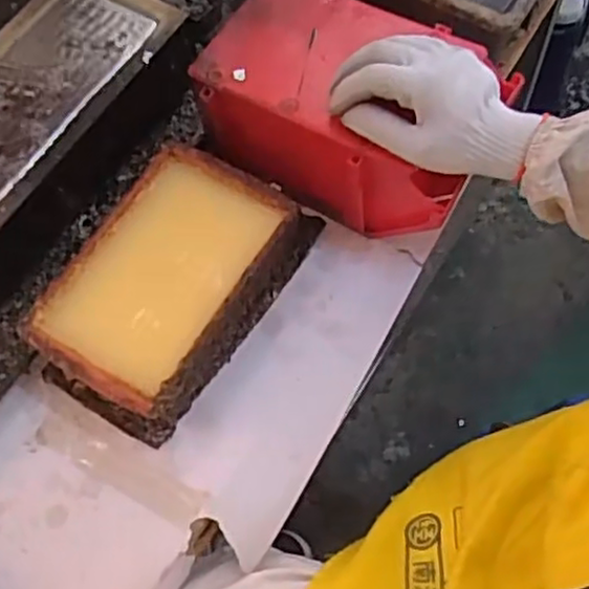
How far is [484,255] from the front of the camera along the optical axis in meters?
1.477

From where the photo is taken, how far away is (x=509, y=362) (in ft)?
4.639

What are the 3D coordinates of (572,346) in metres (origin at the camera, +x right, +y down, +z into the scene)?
(0.547, 0.098, 1.403)

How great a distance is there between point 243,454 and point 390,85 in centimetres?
30.1

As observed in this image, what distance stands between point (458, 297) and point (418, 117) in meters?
0.993

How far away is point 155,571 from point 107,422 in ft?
0.386

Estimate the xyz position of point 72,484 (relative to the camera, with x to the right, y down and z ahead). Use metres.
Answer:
(-0.167, 0.143, 0.574)

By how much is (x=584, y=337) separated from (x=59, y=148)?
1130mm

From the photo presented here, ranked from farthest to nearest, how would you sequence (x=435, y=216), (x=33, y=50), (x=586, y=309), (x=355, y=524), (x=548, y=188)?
(x=586, y=309) → (x=355, y=524) → (x=33, y=50) → (x=435, y=216) → (x=548, y=188)

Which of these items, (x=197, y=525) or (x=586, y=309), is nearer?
(x=197, y=525)

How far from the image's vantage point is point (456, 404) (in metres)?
1.386

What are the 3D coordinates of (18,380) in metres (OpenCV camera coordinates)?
(-0.221, 0.068, 0.602)

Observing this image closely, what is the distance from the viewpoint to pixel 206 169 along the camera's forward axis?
600mm

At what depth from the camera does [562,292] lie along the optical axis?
4.717ft

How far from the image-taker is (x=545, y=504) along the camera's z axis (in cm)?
51.6

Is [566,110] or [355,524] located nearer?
[355,524]

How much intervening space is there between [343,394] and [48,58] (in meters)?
0.387

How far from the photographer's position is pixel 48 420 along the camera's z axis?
1.953ft

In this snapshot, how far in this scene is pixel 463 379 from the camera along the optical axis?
1.403 metres

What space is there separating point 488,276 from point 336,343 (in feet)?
3.084

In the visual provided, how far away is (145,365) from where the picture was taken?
21.48 inches

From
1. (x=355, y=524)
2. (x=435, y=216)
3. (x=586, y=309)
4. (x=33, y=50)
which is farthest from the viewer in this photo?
(x=586, y=309)

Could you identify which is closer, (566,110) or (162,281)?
(162,281)
